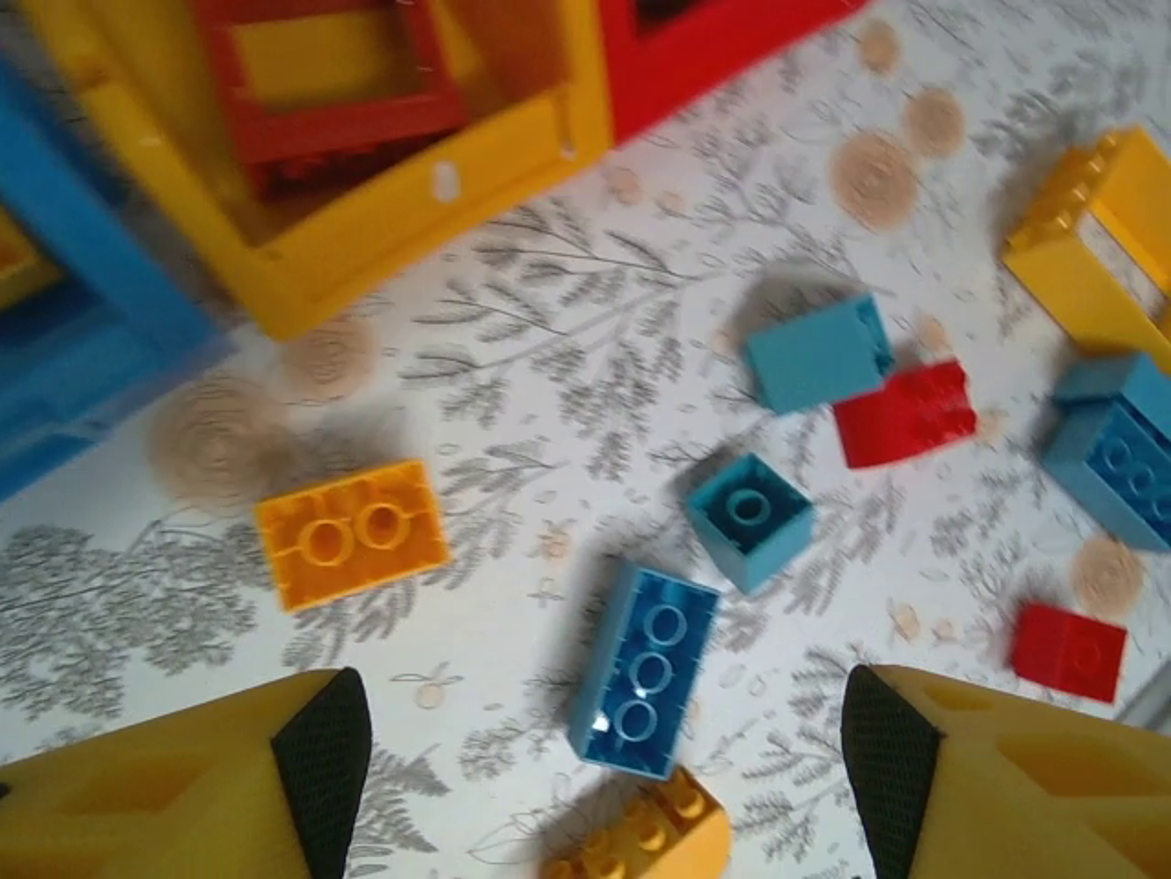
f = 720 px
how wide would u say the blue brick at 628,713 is 3.4 cm
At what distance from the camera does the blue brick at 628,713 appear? 23.3 cm
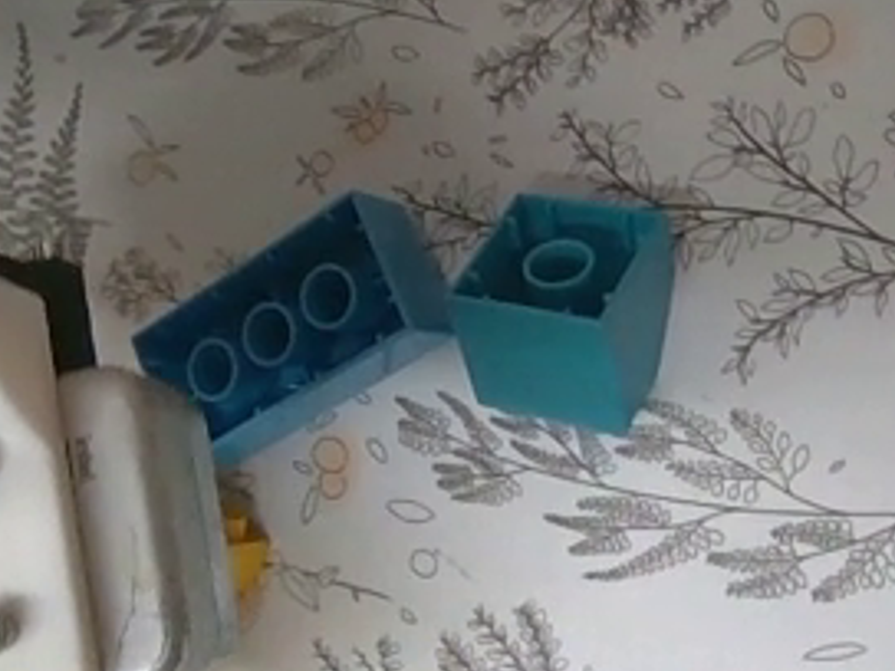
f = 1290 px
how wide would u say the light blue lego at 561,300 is 4.0 cm
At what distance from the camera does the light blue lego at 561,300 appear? 23.2 cm
